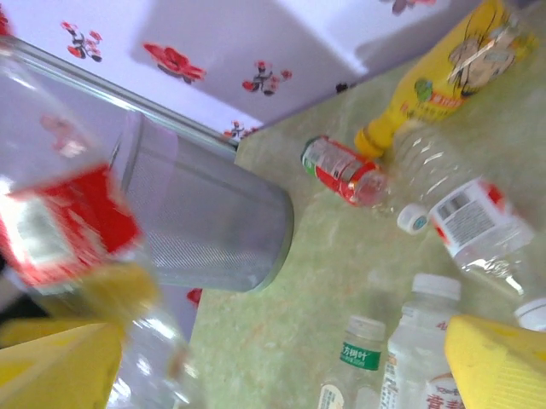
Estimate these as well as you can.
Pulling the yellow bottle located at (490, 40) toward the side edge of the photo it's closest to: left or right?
right
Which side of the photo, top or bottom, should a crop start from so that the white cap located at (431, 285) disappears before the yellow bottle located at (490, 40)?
bottom
